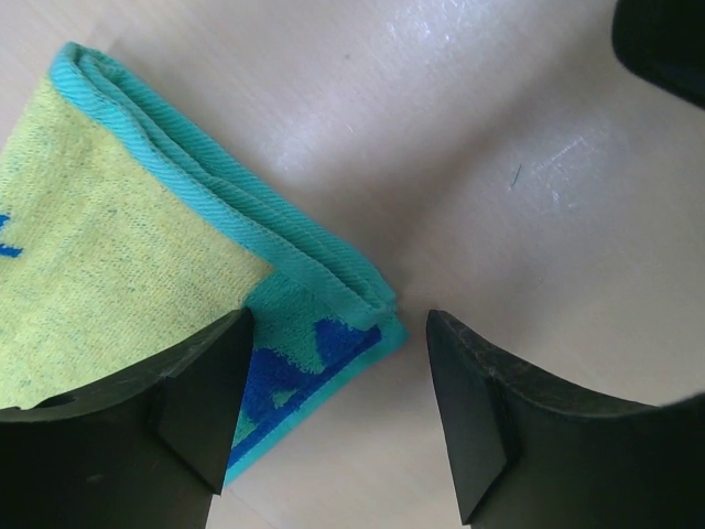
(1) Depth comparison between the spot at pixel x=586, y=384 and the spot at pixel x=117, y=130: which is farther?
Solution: The spot at pixel x=586, y=384 is further away.
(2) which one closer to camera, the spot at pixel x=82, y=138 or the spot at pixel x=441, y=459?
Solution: Looks like the spot at pixel x=82, y=138.
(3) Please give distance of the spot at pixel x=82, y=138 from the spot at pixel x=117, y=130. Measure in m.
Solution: About 0.015 m apart.
